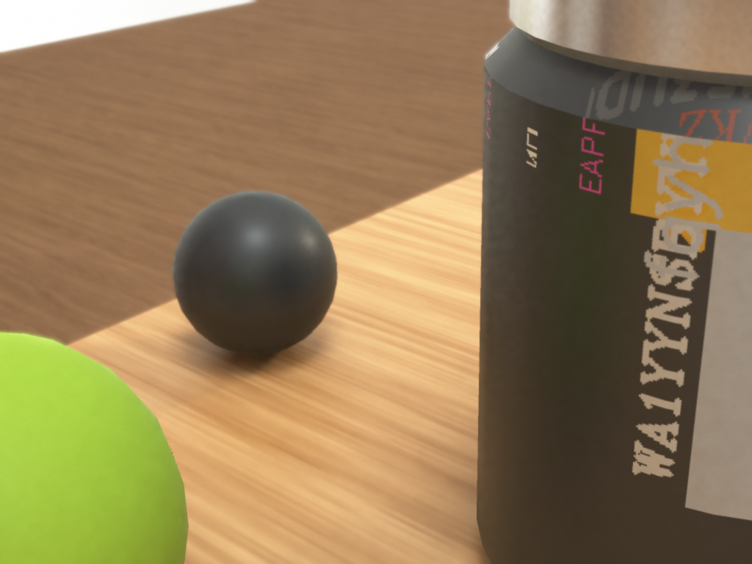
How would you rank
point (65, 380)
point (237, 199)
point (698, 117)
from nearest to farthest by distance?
point (698, 117)
point (65, 380)
point (237, 199)

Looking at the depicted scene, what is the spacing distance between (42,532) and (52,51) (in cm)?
489.8

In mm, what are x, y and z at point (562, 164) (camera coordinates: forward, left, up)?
(140, -24, 15)

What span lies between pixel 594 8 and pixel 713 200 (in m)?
0.028

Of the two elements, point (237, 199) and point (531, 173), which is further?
point (237, 199)

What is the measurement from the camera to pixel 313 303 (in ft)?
0.825

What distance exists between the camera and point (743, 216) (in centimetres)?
12.6

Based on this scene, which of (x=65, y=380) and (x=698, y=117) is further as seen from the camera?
(x=65, y=380)

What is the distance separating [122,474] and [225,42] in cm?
482.6

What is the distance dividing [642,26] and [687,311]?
3.5 cm

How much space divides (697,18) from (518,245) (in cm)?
4.2

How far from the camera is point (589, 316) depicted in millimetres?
143

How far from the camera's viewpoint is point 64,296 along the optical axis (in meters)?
2.354

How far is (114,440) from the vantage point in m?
0.145

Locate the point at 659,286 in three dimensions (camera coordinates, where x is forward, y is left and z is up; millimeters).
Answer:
(135, -35, -1)

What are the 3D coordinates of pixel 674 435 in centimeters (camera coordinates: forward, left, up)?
(14.1, -3.9, -2.0)

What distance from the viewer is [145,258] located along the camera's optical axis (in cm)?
253.7

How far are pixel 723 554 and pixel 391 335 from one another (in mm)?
139

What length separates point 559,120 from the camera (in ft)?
0.453

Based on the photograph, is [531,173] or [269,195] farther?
[269,195]

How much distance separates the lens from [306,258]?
0.816 ft

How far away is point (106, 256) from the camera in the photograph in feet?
8.383

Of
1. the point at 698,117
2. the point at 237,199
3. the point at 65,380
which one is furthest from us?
the point at 237,199
